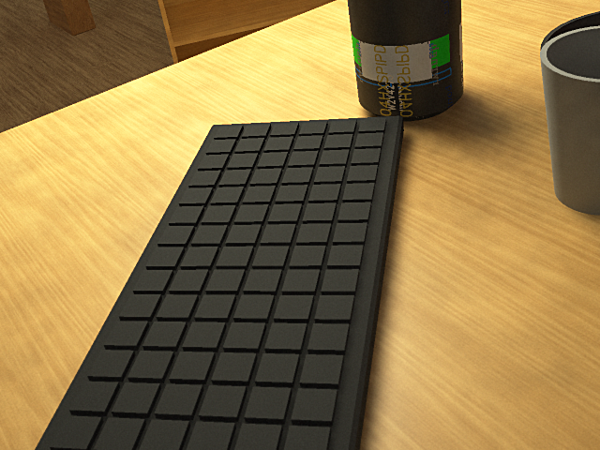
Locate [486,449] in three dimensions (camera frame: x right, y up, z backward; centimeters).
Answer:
(7.1, -8.6, -29.3)

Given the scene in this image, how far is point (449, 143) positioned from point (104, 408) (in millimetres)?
272

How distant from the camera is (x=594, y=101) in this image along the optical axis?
0.357 meters

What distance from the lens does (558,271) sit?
0.370 metres

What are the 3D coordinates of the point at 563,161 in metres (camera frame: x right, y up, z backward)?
(0.135, 0.032, -0.394)

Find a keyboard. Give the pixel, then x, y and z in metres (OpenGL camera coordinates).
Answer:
(248,299), at (-0.024, -0.035, -0.360)

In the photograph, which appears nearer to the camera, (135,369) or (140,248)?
(135,369)

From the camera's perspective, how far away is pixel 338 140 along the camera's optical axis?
472 millimetres

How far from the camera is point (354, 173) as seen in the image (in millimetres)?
438

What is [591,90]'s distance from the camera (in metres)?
0.355

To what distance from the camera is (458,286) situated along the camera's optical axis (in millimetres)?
372

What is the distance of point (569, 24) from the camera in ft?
1.731

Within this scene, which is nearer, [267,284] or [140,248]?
[267,284]

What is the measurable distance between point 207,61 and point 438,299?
365 mm

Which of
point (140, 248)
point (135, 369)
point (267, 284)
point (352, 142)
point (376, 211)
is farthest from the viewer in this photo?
point (352, 142)

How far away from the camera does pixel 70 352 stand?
0.374 m

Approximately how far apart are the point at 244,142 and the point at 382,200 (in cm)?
11.5

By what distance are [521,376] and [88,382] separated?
0.604 feet
